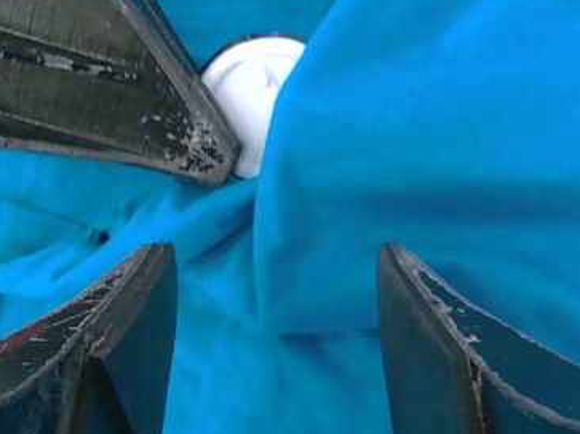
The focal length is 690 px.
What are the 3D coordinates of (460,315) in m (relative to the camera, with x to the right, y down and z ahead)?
(0.025, 0.014, 0.103)

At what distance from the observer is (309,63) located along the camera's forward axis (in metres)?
0.187

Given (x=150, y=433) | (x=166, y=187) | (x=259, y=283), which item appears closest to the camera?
(x=150, y=433)

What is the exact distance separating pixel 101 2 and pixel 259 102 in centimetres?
4.7

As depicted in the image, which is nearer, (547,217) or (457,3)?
(547,217)

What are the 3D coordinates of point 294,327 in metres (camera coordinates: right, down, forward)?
(0.001, 0.029, 0.188)

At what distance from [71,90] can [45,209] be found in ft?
0.183

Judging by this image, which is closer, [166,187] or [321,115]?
[321,115]

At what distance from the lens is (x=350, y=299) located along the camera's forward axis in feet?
0.609

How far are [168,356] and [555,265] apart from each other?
10.5 cm

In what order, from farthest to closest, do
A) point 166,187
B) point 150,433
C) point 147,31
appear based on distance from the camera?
point 166,187, point 147,31, point 150,433

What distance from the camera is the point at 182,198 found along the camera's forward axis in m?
0.199

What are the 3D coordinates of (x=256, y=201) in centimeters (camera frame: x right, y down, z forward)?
(-0.9, -0.4, 18.7)

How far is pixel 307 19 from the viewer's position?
229 millimetres

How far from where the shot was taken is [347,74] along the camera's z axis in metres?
0.193

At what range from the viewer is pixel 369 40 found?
20.0cm

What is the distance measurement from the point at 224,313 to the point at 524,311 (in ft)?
0.263

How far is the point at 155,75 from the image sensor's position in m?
0.169

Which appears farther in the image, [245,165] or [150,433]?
[245,165]

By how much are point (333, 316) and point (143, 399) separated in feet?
0.257

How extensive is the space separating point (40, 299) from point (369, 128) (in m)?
0.108

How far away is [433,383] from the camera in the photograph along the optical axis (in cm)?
9.6

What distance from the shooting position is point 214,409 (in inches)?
7.63
